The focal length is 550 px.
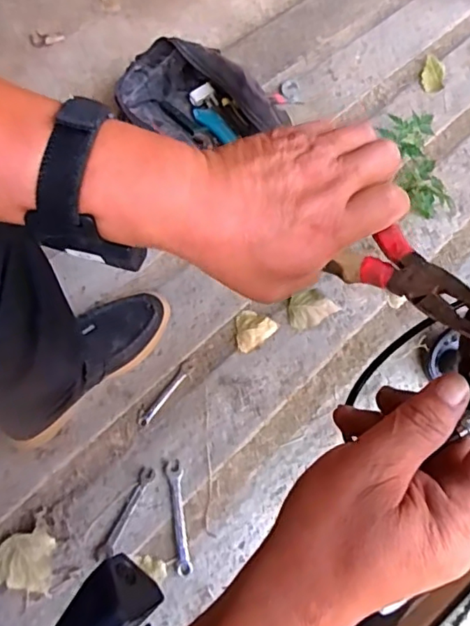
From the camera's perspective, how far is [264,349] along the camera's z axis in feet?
2.812

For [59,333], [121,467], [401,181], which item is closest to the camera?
[59,333]

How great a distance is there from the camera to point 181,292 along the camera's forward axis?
2.865ft

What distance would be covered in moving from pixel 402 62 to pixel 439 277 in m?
0.913

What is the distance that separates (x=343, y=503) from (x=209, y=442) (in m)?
0.575

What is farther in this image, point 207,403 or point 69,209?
point 207,403

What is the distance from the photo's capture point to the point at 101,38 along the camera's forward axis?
113.6 cm

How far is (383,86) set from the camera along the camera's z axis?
39.96 inches

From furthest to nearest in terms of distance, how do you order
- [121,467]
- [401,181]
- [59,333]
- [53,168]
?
[401,181] > [121,467] > [59,333] > [53,168]

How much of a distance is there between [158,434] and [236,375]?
0.137 meters

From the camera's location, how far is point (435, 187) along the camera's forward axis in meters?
0.857

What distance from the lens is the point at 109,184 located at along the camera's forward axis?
0.282 m

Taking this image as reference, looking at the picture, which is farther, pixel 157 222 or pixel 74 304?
pixel 74 304

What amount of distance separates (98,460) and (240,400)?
20.9 cm

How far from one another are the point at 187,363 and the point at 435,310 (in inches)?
23.33

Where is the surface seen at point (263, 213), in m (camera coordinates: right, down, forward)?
(0.016, -0.055, 0.300)

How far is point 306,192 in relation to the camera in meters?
0.298

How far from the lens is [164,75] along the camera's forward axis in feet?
3.077

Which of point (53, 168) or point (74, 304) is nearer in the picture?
point (53, 168)

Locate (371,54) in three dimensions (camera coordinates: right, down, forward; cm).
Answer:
(27.4, -52.2, 103.5)

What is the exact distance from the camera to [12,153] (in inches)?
10.60

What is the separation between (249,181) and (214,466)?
0.571m

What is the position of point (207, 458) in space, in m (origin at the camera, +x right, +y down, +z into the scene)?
(-0.036, 0.195, 0.800)
